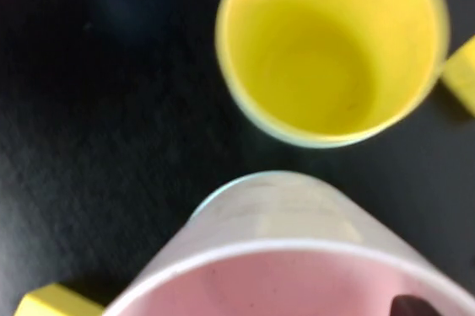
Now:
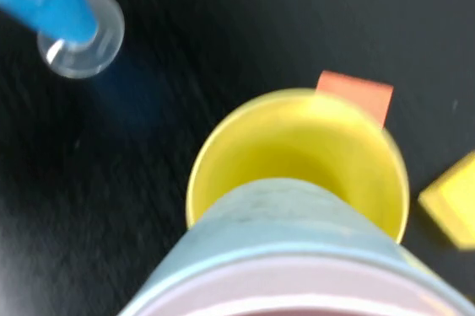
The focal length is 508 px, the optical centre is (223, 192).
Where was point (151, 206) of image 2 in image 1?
[172, 84]
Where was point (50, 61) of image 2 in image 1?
out of view
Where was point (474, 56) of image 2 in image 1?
out of view
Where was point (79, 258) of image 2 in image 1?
[101, 136]
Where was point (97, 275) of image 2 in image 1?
[120, 154]
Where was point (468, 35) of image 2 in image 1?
out of view
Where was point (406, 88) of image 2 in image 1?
out of view
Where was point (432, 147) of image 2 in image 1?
[459, 17]
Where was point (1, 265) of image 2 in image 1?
[21, 144]
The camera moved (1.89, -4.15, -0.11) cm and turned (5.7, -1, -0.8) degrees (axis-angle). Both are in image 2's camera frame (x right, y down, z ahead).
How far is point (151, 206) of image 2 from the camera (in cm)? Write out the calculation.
In image 1: (172, 84)
Lens distortion: small
Corrected for the turn = (172, 84) rotated by (-5.7, 1, 0.8) degrees = (183, 135)
Disparity in y = 135 − 206 = -71 px
Pixels from centre = 135 − 192 = -57 px
Depth = (focal length × move down − pixels from centre × move ahead) / disparity = (508 × (-4.15) − (-57) × (-0.11)) / (-71) = (-2108.2 − 6.27) / (-71) = -2114.47 / (-71) = 29.8 cm
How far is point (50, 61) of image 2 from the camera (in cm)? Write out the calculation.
In image 1: out of view, so can't triangulate
Estimated depth ≈ 31.5 cm
